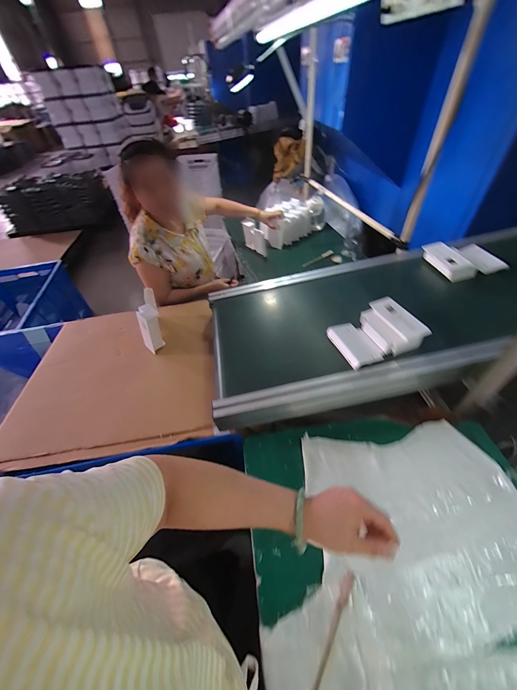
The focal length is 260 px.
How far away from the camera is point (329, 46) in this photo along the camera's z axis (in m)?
1.137

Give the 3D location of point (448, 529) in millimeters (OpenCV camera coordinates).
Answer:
(371, 356, 545)

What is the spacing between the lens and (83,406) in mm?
761

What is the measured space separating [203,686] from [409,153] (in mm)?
1808

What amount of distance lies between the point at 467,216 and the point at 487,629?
1.293 meters

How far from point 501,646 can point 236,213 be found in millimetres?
1492

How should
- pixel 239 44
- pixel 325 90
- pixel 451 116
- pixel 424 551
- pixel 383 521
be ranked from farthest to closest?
1. pixel 325 90
2. pixel 239 44
3. pixel 451 116
4. pixel 424 551
5. pixel 383 521

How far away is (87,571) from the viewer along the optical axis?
0.690ft

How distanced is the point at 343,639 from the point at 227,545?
0.769 meters

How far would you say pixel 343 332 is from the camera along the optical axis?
2.279 ft

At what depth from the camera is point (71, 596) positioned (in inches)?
7.57

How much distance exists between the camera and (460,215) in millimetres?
1093

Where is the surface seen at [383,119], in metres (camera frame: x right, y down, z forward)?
(0.610, -1.102, 1.202)

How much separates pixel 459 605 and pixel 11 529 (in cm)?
67.4

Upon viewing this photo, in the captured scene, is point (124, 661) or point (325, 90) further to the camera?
point (325, 90)

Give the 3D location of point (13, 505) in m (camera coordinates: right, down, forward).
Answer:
(-0.173, 0.111, 0.194)

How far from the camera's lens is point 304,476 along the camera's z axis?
0.632 m

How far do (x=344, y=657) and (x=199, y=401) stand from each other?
0.535m

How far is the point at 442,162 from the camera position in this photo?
3.334 ft

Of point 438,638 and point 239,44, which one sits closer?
point 438,638

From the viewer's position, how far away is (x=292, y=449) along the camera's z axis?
669 millimetres

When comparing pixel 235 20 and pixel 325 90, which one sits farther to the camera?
pixel 325 90

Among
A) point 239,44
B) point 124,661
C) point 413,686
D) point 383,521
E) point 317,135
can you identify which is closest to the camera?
point 124,661
